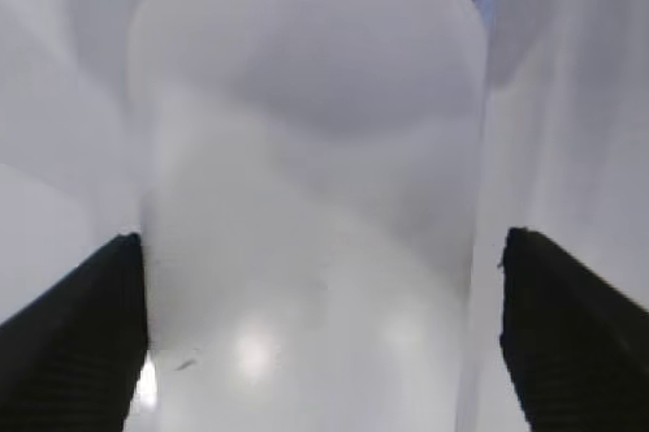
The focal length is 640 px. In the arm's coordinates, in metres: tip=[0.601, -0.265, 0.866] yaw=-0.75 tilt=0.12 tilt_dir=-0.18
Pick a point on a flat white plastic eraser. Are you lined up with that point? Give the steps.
Flat white plastic eraser: pixel (308, 228)
Where the gripper would land: (324, 273)
Error right in the image ≈ -0.003 m
Error up in the image ≈ 0.011 m
Image right, in the arm's axes = (cos(yaw), sin(yaw)) = (cos(-0.75), sin(-0.75)) = (0.732, -0.682)
Image up, in the arm's axes = (-sin(yaw), cos(yaw)) = (0.682, 0.732)
Move = error right × image right + error up × image up = -0.003 × (0.732, -0.682) + 0.011 × (0.682, 0.732) = (0.005, 0.010) m
Target = tip + move = (0.601, -0.265) + (0.005, 0.010) = (0.606, -0.255) m
Length of the move = √(0.005² + 0.010²) = 0.011 m
Lined up (within 0.02 m)? 0.011 < 0.02, so yes
